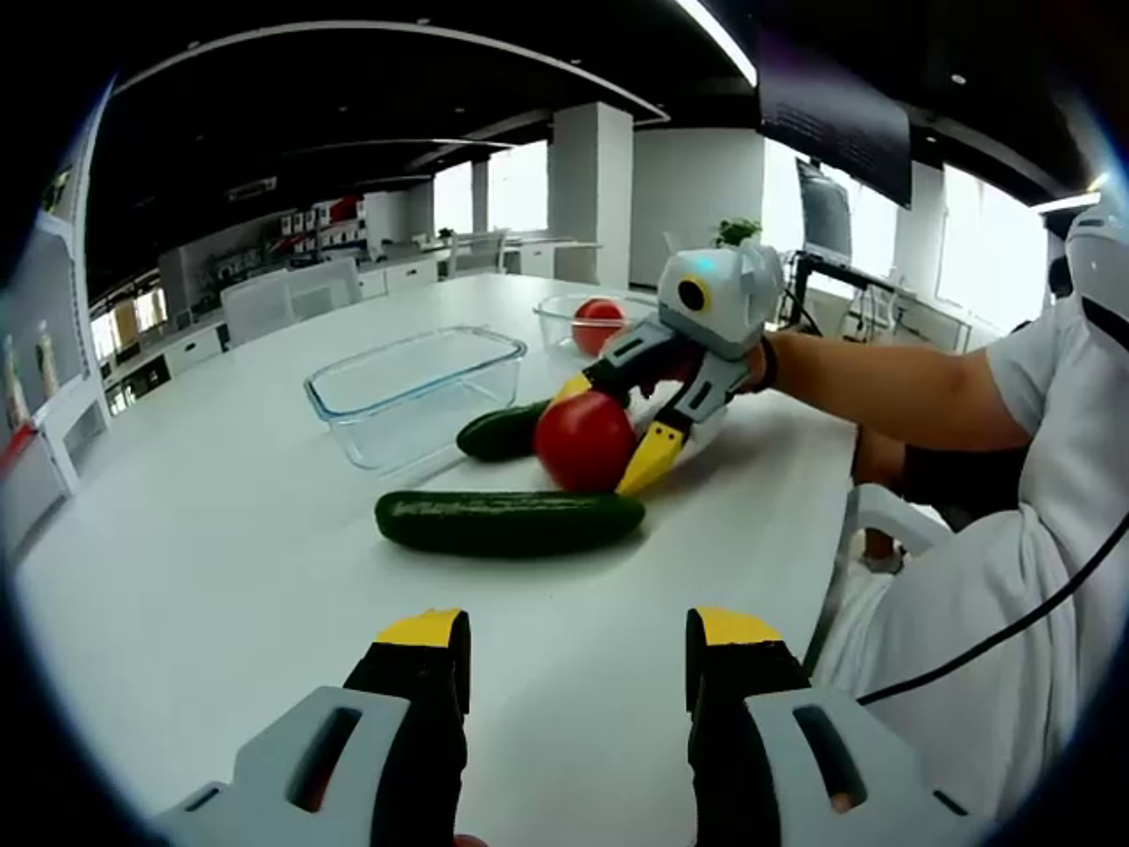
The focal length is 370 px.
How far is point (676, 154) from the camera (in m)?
3.80
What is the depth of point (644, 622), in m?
0.17
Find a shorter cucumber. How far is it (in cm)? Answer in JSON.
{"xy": [503, 431], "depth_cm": 27.8}
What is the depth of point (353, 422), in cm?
22.5
